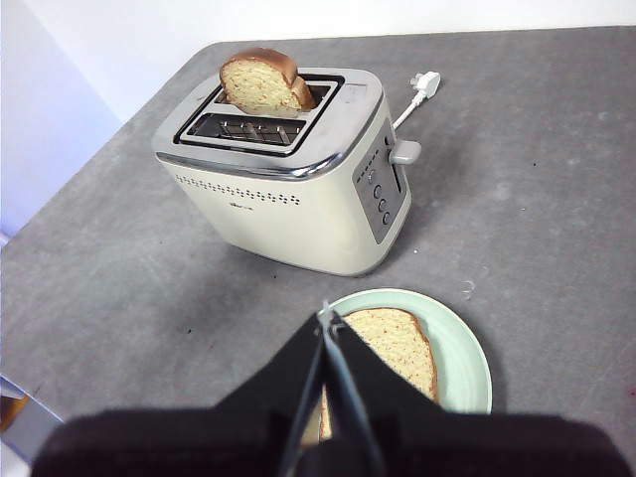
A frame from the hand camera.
Query: Which is further into the scene, the plate or the spot at (236, 378)?
Result: The spot at (236, 378)
Query: Is the gap between the camera and the spot at (608, 166) smaller than 50 inches? (yes/no)
Result: Yes
Query: Taking depth into account, what's the distance between the spot at (499, 398) and the spot at (595, 172) in inches? Round it.
Result: 11 inches
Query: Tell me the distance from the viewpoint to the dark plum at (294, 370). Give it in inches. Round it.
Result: I'd need a view that shows the dark plum, and this one doesn't.
